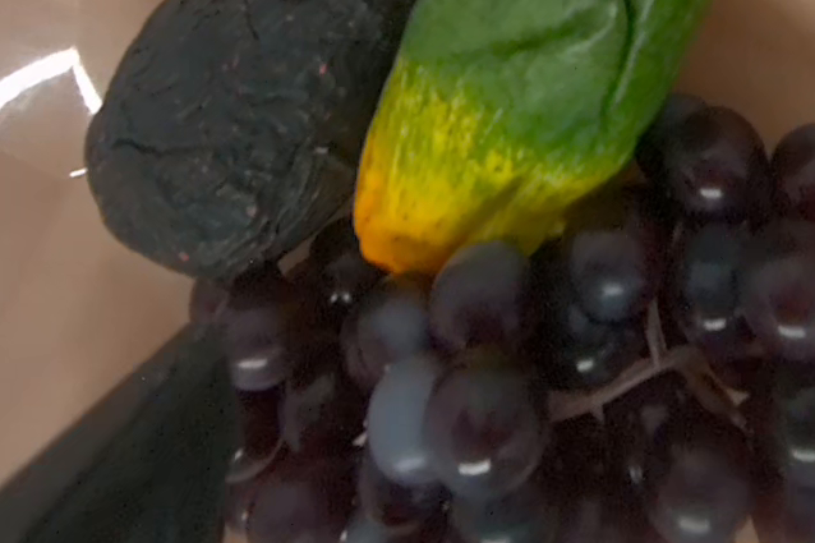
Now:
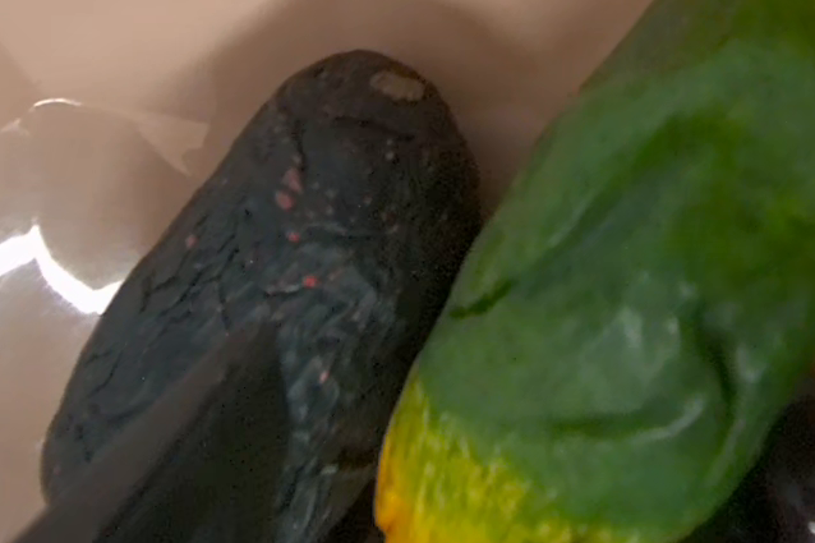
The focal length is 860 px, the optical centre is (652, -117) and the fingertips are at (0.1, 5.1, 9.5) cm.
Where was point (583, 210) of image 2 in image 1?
out of view
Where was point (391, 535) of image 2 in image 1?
[367, 223]
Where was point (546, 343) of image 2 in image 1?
out of view
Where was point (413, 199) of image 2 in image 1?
out of view
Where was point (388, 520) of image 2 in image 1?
[366, 205]
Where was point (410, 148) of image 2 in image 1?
out of view
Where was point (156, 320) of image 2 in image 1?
[191, 17]
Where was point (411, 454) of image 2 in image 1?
[390, 122]
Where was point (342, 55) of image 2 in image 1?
out of view
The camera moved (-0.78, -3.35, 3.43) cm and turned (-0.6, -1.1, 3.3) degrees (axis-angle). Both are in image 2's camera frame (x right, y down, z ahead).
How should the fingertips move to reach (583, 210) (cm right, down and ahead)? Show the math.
Same point in image 1: out of view, so can't triangulate
Estimated depth ≈ 9.7 cm
Right of the camera ≈ -0.8 cm
Down from the camera ≈ 3.4 cm
From the fingertips = (right, down, depth) - fingertips = (-0.8, 3.4, 9.7) - (0.1, 5.1, 9.5) = (-0.9, -1.7, 0.2) cm
Between the fingers? maybe
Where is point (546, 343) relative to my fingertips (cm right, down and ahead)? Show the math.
Same point in image 1: out of view, so can't triangulate
Estimated depth ≈ 9.9 cm
Right of the camera ≈ -1.2 cm
Down from the camera ≈ 4.9 cm
From the fingertips = (right, down, depth) - fingertips = (-1.2, 4.9, 9.9) - (0.1, 5.1, 9.5) = (-1.3, -0.2, 0.4) cm
Between the fingers? yes
